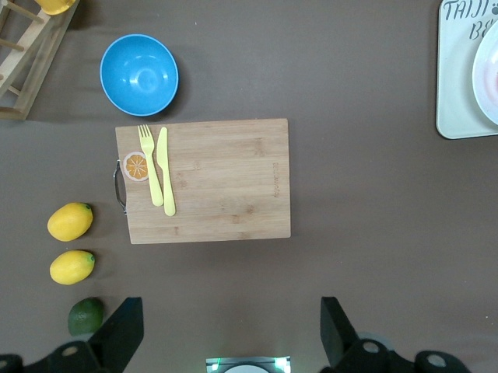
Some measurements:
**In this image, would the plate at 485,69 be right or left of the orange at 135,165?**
Right.

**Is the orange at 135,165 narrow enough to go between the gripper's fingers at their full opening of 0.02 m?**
No.

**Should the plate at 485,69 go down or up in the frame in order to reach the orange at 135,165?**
Down.

